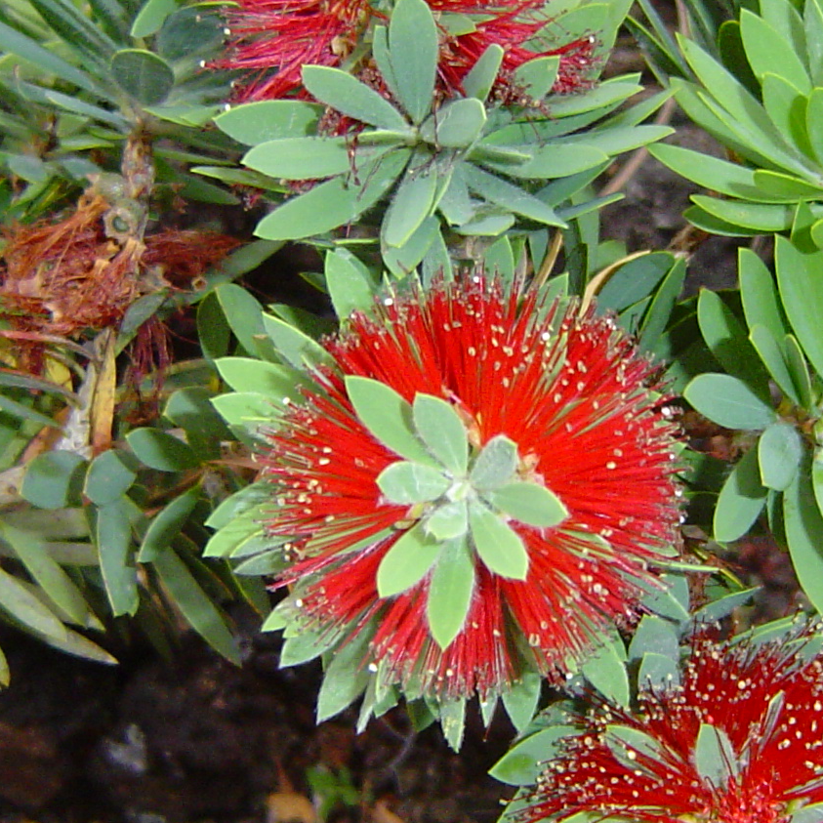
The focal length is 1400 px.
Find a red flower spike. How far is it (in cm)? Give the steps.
Pixel: (550, 448)
Edge pixels: (306, 633), (630, 345)
Apparent size = sqrt((630 - 306)**2 + (633 - 345)**2) = 433 px
Real size ~ 6.7 cm
Distance from the camera = focal length * real size / apparent size = 1400 * 6.7 / 433 = 21.7 cm
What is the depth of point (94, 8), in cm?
26.5
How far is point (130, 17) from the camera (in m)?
0.26
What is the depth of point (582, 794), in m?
0.26
